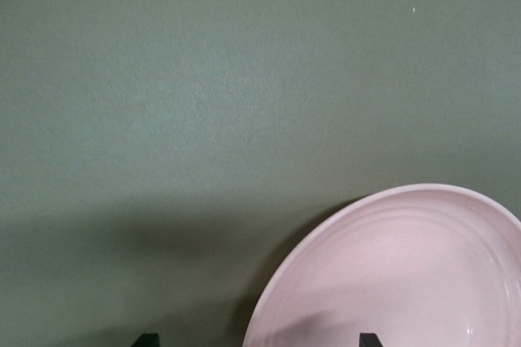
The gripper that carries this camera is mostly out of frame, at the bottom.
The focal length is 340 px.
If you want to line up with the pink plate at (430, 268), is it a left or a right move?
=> Right.
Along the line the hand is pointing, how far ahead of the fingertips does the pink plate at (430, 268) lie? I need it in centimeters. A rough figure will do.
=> 4 centimeters.
